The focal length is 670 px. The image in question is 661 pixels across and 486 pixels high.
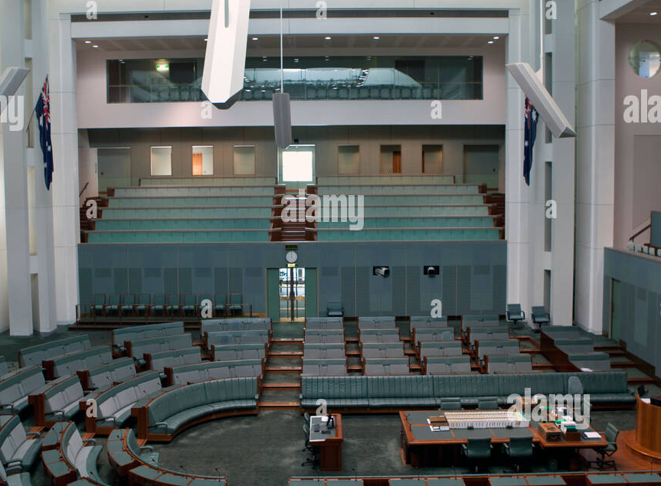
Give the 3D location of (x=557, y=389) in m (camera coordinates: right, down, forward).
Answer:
(4.43, 2.88, 13.09)

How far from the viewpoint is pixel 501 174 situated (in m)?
26.2

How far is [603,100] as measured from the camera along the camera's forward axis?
57.3ft

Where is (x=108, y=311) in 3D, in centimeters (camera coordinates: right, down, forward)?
(-684, 210, 2044)

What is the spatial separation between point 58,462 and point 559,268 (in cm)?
1409

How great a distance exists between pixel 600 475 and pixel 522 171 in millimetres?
12499

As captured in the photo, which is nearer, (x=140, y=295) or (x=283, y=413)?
(x=283, y=413)

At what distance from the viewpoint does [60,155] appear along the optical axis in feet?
64.8

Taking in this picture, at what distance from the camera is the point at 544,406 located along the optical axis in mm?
11691

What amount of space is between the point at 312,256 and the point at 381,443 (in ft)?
32.3

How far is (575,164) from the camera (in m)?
18.4

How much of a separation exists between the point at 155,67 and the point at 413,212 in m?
10.8

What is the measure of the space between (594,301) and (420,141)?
1072 cm

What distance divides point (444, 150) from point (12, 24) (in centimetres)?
1580

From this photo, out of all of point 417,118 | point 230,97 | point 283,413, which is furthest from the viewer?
point 417,118

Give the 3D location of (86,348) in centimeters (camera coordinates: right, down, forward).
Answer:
(-562, 244, 1531)

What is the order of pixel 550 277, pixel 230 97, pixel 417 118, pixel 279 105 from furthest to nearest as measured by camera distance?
pixel 417 118
pixel 550 277
pixel 279 105
pixel 230 97

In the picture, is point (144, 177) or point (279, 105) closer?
point (279, 105)

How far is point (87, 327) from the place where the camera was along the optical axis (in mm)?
19856

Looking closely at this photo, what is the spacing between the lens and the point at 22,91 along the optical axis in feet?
59.4

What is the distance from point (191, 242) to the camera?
68.5 feet

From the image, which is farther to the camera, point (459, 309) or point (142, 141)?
point (142, 141)

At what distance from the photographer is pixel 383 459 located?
10.9m
